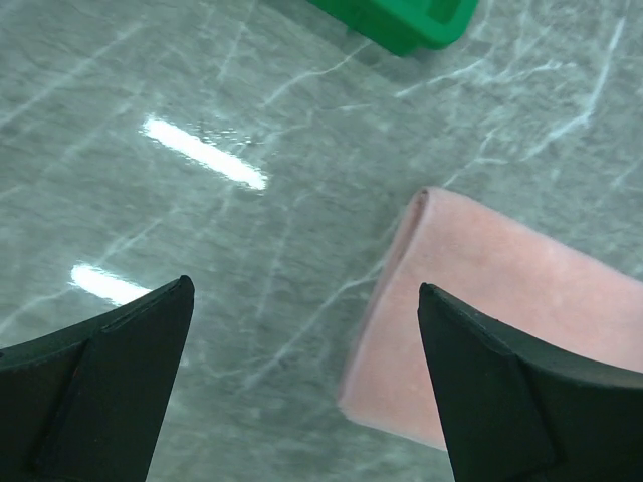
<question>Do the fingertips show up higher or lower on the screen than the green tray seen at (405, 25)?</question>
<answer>lower</answer>
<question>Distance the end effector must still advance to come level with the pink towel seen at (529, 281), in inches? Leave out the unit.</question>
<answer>3.8</answer>
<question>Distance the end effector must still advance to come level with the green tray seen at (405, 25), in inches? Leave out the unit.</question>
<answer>6.9</answer>
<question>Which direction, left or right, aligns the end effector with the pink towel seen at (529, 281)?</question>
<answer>right</answer>
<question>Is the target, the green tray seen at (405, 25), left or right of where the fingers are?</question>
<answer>right</answer>
